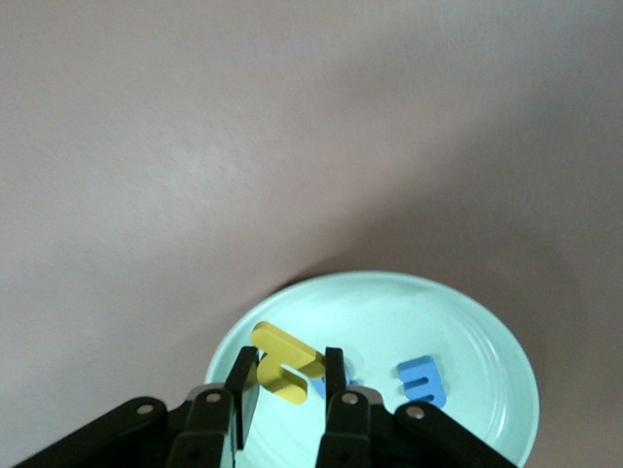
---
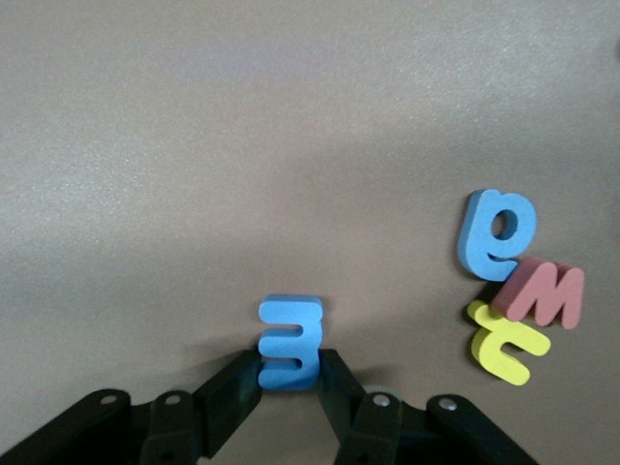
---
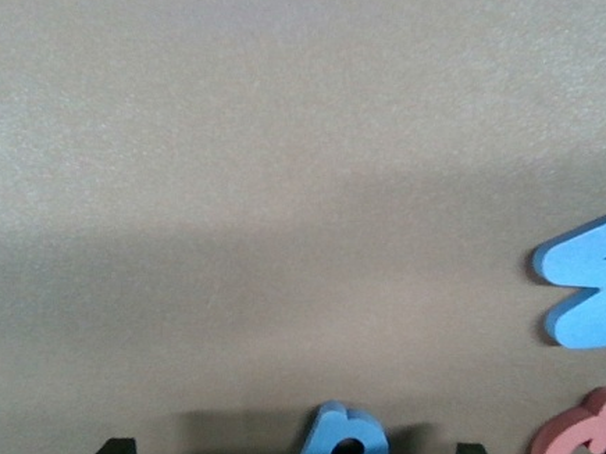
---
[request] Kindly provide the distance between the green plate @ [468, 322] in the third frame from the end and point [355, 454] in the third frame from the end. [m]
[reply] About 0.159 meters.
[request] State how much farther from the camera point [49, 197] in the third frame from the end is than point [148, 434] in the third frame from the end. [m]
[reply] About 0.121 meters.
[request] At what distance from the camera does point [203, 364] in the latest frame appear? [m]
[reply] About 0.158 meters.
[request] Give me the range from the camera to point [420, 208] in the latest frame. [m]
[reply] About 0.152 meters.
